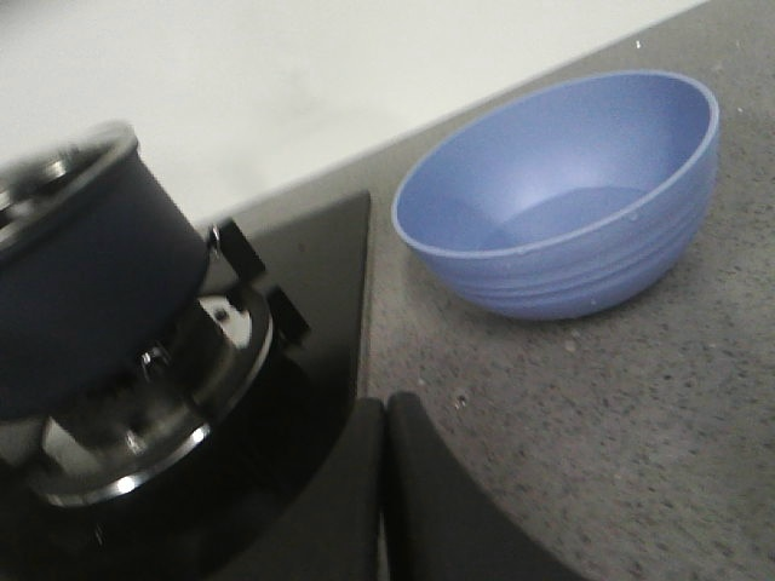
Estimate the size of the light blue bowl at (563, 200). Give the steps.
Actual size ≈ 12.1 cm
Opposite edges: (423, 259), (717, 141)
Apparent size = √((717 − 423)² + (259 − 141)²) = 317 px
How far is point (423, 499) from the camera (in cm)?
7.7
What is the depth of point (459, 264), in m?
0.242
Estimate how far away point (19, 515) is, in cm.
35.0
